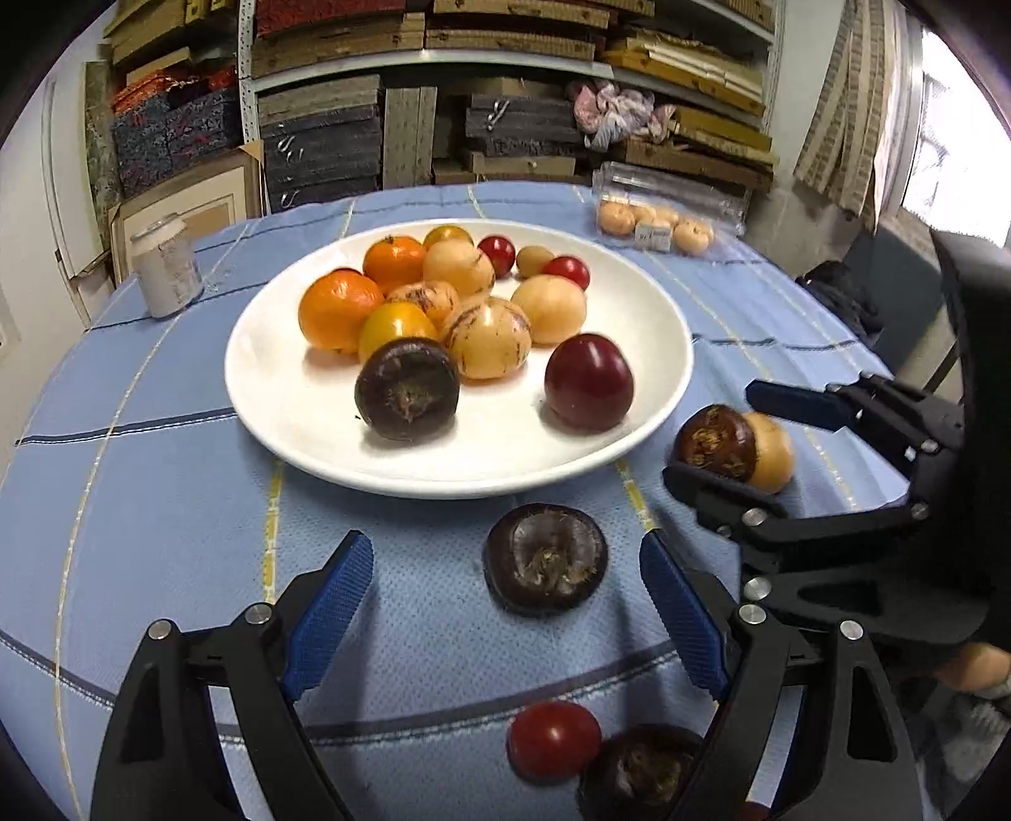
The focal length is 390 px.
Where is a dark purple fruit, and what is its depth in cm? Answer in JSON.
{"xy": [544, 558], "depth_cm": 12.1}
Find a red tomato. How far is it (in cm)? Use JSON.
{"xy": [553, 739], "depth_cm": 8.2}
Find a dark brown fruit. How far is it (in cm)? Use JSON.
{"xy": [715, 440], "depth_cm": 15.2}
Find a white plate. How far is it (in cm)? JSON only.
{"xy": [657, 378], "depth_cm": 18.1}
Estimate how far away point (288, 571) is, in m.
0.128
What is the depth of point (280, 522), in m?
0.142
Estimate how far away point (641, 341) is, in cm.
21.6
